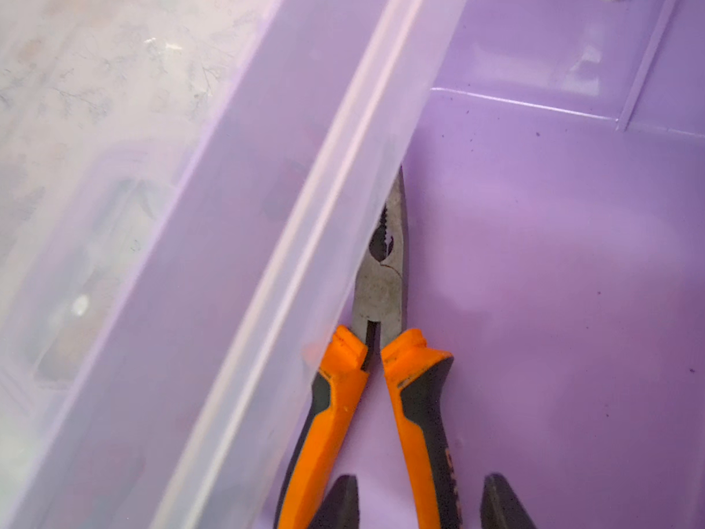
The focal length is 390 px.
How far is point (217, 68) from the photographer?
0.229 meters

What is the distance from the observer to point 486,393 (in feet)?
0.410

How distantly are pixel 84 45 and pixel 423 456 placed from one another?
30.6cm

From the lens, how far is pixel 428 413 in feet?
0.381

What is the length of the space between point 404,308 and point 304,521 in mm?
72

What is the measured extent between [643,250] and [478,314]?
0.196ft

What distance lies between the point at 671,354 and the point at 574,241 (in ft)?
0.150

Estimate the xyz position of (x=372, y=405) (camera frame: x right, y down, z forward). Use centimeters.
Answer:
(0.8, 4.7, 13.9)

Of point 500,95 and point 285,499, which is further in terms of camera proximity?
point 500,95

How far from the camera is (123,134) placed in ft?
0.784

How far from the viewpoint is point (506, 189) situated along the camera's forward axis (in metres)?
0.145

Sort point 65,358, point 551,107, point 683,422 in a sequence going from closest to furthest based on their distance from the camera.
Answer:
point 683,422 → point 551,107 → point 65,358

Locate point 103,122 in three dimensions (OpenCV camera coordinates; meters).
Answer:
(-0.135, -0.074, 0.248)

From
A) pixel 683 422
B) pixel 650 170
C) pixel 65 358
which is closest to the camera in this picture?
pixel 683 422

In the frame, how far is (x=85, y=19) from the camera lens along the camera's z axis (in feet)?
0.944

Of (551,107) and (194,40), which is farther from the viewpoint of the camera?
(194,40)

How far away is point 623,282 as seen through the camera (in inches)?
4.63

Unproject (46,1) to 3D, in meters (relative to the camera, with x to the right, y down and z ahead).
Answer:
(-0.203, -0.167, 0.311)

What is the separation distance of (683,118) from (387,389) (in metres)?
0.139

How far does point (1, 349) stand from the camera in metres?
0.220

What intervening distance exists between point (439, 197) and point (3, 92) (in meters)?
0.297

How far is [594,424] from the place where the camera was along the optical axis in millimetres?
110

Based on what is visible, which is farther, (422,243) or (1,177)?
(1,177)
